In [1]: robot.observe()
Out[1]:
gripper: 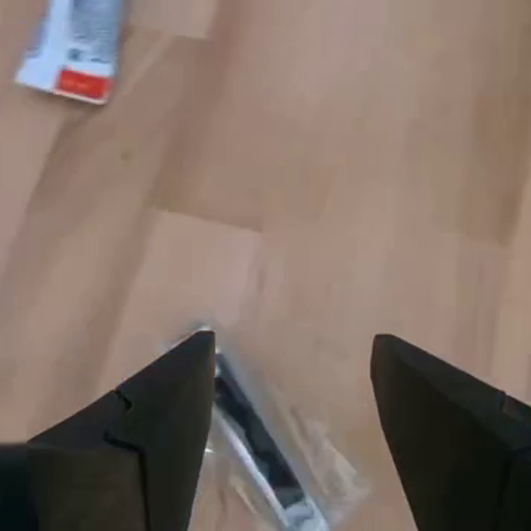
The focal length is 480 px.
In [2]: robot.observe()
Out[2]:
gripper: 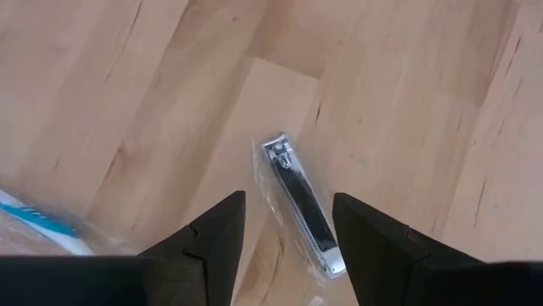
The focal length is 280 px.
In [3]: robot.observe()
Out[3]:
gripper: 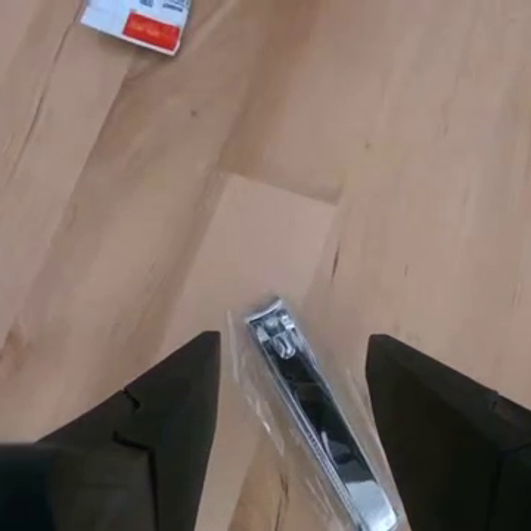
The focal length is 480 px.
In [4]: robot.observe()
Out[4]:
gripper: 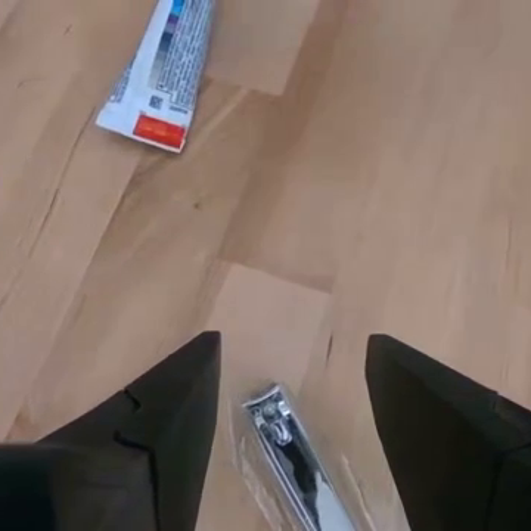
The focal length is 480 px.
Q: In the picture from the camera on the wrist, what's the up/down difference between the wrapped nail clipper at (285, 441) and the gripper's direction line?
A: down: 51 mm
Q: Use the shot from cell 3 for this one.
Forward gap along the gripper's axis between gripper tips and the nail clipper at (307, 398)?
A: 27 mm
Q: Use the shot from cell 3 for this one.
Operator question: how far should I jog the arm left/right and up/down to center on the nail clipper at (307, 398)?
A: right: 4 mm, down: 33 mm
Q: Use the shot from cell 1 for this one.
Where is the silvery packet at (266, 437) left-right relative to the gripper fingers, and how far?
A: left: 8 mm
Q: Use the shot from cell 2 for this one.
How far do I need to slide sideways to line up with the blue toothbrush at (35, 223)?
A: left: 125 mm
